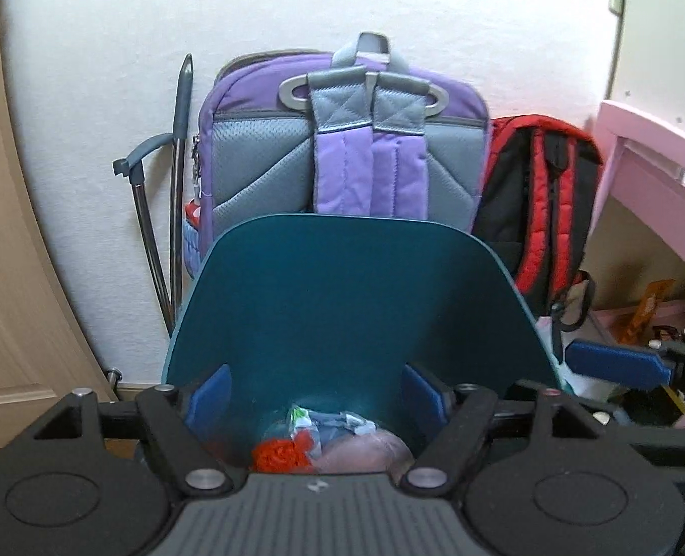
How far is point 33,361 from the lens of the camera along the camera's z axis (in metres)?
0.52

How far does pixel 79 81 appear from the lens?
0.38 meters

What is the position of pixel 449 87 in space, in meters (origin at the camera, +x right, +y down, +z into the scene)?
(0.100, -0.173, 0.302)

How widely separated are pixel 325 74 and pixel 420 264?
0.595 ft

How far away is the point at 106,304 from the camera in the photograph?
24.40 inches

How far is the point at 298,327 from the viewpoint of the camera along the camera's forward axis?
35.7 cm

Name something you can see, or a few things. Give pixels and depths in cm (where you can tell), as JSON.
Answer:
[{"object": "pink mesh wad", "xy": [361, 454]}, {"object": "dark teal trash bin", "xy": [346, 295], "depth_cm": 34.5}, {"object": "orange plastic bag", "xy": [278, 455], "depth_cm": 36.9}, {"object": "pink desk", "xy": [664, 154]}, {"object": "crumpled wrapper", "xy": [321, 421], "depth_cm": 40.9}]

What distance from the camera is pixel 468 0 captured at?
1.300 feet

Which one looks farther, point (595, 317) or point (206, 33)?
point (595, 317)

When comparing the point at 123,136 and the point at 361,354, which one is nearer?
the point at 361,354

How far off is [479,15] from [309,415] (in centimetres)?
58.0

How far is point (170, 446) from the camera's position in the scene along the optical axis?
6.6 centimetres

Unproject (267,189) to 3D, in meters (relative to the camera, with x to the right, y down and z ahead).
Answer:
(-0.067, -0.079, 0.325)

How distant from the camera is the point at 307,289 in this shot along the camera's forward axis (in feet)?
1.10

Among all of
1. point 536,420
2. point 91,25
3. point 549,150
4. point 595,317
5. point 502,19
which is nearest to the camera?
point 536,420

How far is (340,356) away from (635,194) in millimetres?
545

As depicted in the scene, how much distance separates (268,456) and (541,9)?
0.72 meters

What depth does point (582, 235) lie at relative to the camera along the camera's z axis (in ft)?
1.79
